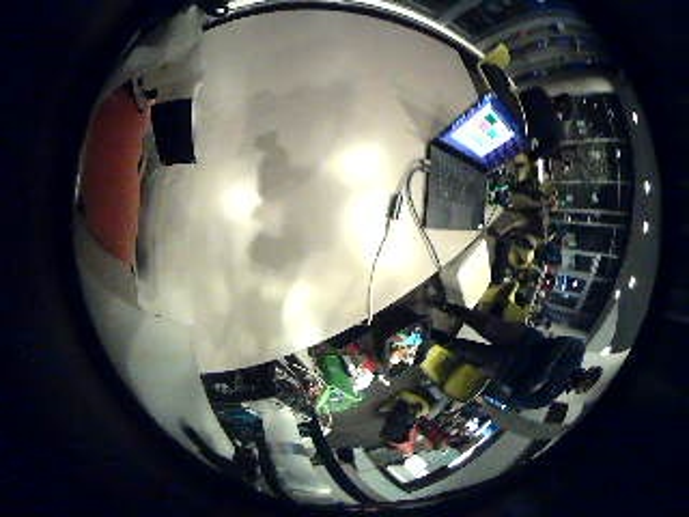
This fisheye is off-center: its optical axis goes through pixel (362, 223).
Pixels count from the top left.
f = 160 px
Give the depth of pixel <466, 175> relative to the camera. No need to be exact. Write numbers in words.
Fifty-one centimetres.
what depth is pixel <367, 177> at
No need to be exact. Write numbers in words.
Thirty-six centimetres.
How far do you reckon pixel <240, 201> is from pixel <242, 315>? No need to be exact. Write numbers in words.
Twenty-four centimetres.
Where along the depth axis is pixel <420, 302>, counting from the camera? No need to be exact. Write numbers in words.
One hundred thirty-six centimetres.
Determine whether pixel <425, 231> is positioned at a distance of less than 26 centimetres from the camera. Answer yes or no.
No.
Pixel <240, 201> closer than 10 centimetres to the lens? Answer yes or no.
No.
